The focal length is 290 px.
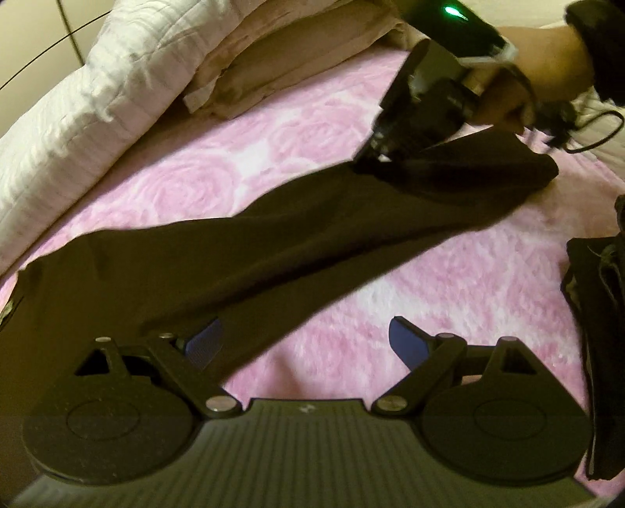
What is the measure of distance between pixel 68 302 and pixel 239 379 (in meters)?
0.205

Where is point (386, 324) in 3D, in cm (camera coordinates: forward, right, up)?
(20.4, 5.6, -5.2)

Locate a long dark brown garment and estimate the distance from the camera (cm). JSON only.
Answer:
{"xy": [254, 242], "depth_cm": 23.7}

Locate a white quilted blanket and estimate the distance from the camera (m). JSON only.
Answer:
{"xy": [78, 117], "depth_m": 0.234}

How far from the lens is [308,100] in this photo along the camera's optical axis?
0.375 meters

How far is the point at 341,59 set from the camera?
1.424ft

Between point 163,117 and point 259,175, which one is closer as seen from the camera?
point 259,175

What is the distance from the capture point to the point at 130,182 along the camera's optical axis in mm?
318

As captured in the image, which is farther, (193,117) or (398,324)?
(193,117)

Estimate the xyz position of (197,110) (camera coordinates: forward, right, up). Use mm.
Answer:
(368, -165, 210)

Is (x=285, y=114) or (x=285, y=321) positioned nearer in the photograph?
(x=285, y=321)

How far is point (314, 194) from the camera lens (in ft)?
0.863

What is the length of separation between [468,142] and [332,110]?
0.182m

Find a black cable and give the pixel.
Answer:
[598,129]

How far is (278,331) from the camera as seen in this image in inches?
8.13

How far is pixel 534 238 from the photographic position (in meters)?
0.227

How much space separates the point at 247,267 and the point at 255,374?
8.3 centimetres

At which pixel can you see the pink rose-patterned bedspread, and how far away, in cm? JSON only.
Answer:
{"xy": [242, 156], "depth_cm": 31.9}

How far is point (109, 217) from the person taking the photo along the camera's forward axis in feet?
0.951

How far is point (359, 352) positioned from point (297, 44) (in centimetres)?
45.0

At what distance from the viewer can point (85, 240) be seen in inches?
9.85
